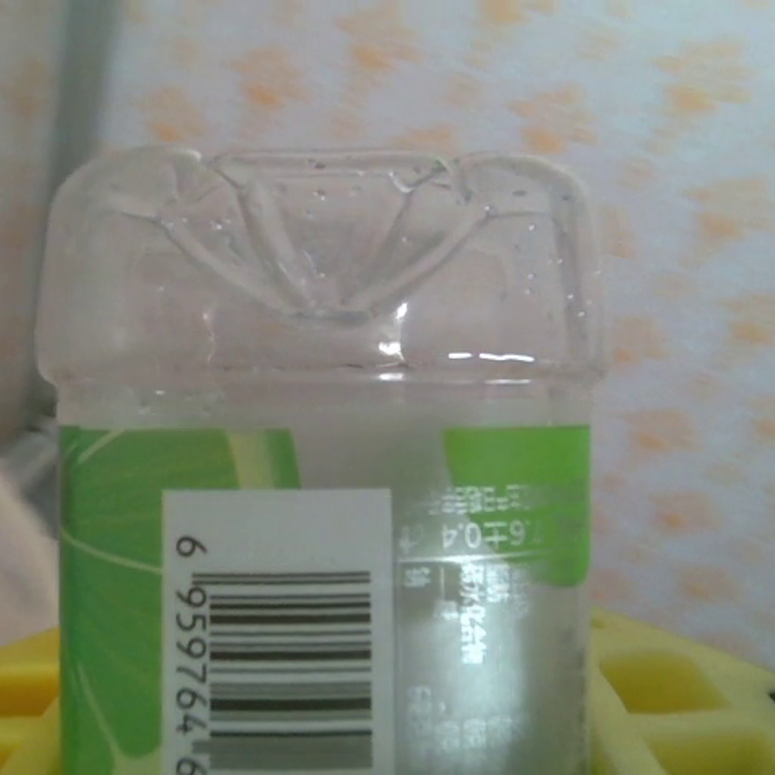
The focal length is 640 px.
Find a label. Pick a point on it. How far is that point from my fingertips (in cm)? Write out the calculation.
Where the fingertips would meet: at (331, 624), depth: about 9.4 cm
Label: at (278, 633), depth: about 5.6 cm
Ahead = object depth - fingertip depth = 5.6 - 9.4 = -3.8 cm
Right of the fingertips: about -0.5 cm
Down from the fingertips: about -1.3 cm
Distance = sqrt(ahead^2 + right^2 + down^2) = sqrt((-3.8)^2 + (-0.5)^2 + (-1.3)^2) = 4.0 cm
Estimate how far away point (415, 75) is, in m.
0.47
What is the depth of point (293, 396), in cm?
6.1
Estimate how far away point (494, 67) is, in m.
0.45
